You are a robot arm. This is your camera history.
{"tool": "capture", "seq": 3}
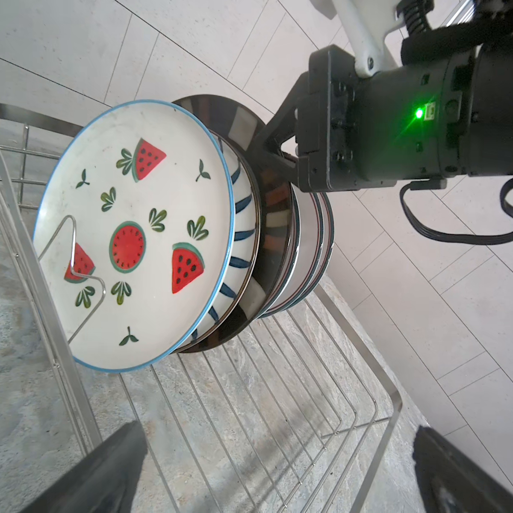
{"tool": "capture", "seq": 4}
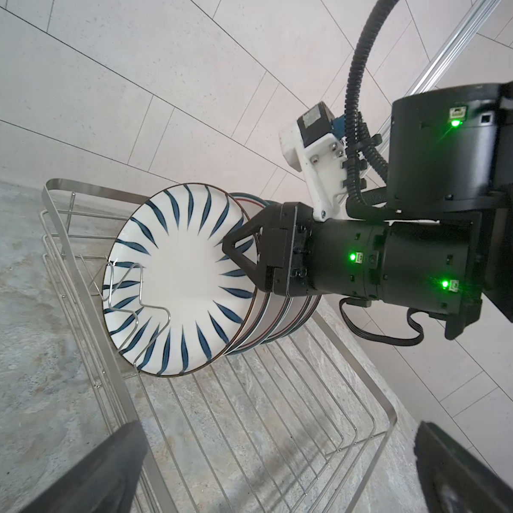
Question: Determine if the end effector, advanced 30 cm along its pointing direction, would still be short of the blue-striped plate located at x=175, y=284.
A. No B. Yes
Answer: A

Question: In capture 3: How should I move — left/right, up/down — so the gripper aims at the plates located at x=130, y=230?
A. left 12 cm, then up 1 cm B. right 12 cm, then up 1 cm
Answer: A

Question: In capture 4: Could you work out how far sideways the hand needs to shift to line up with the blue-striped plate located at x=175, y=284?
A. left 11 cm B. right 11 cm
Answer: A

